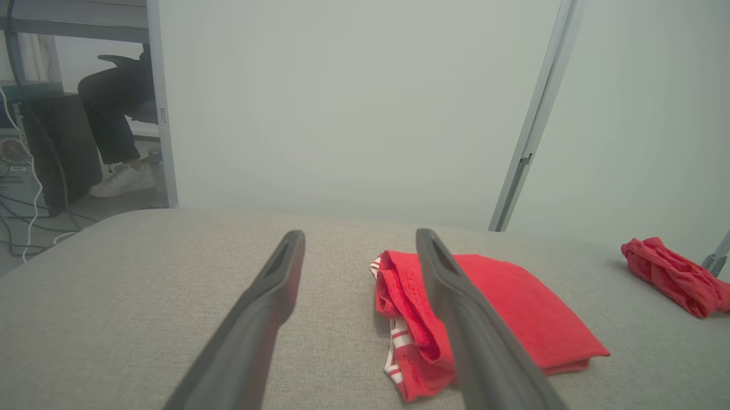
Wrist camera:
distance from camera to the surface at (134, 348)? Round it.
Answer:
About 23 centimeters.
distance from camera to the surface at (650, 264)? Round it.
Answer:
About 44 centimeters.
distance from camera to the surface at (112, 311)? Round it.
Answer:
About 26 centimeters.
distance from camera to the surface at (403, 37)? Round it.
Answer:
About 66 centimeters.
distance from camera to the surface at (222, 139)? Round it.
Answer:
About 69 centimeters.
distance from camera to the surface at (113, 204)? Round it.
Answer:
About 144 centimeters.
